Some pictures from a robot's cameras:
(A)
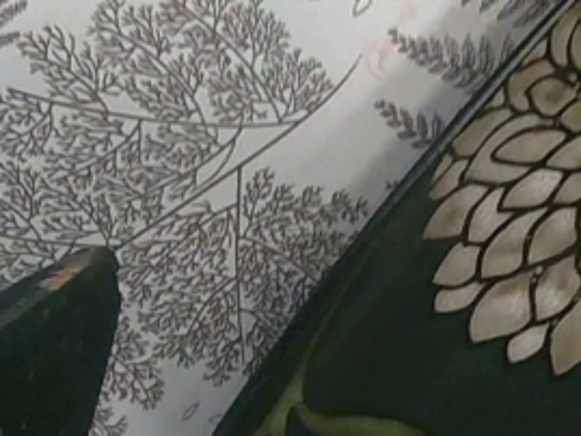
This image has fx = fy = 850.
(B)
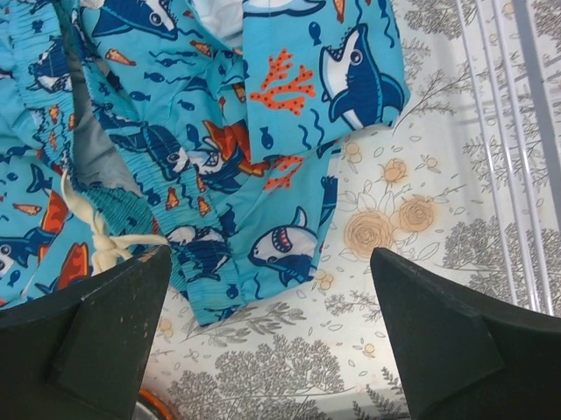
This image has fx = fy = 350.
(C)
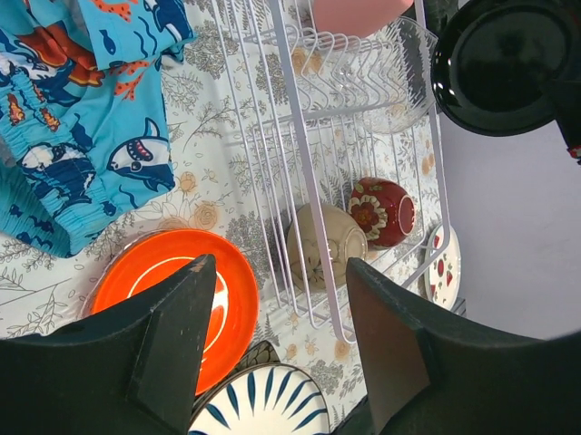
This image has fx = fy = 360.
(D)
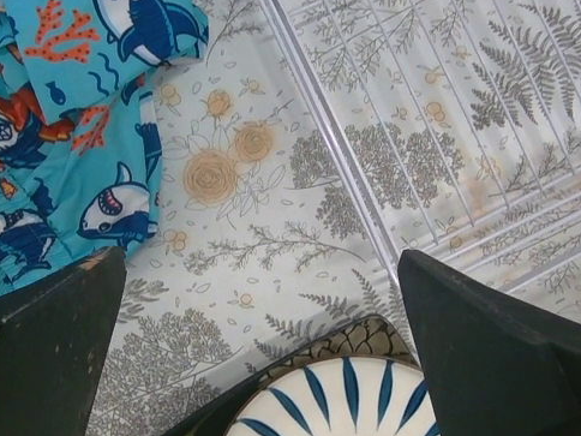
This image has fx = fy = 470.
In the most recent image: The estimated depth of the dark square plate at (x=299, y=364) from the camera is three hundred twenty-three millimetres.
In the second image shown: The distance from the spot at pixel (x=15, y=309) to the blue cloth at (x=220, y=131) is one hundred ninety-nine millimetres.
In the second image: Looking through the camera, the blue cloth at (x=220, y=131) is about two hundred sixty millimetres away.
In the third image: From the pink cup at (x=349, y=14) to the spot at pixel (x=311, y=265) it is three hundred millimetres.
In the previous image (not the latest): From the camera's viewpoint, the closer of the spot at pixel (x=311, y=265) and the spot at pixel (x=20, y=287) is the spot at pixel (x=20, y=287).
